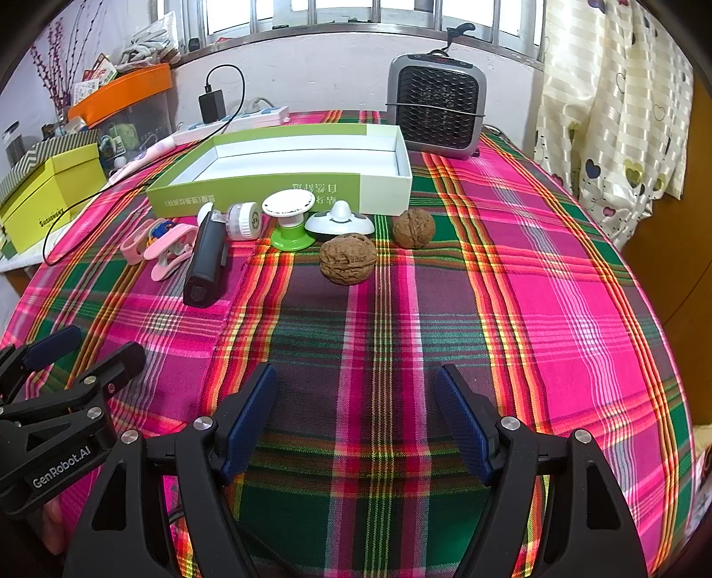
Input: Quick one: depth of the grey heater at 438,106?
1: 161 mm
2: 247 mm
Output: 2: 247 mm
Input: Quick one: depth of pixel 285,512?
1: 37 mm
2: 82 mm
Output: 2: 82 mm
Input: Quick one: depth of pixel 533,285?
1: 161 mm
2: 91 mm
3: 282 mm
Output: 1: 161 mm
Input: Quick one: depth of pixel 421,233?
1: 321 mm
2: 629 mm
3: 84 mm
4: 164 mm
Output: 4: 164 mm
Input: Quick one: depth of pixel 323,367?
1: 63 mm
2: 126 mm
Output: 2: 126 mm
Input: Quick one: depth of pixel 462,463?
1: 149 mm
2: 94 mm
Output: 2: 94 mm
Input: Camera distance of pixel 204,452?
1: 90 mm
2: 59 mm
Output: 2: 59 mm
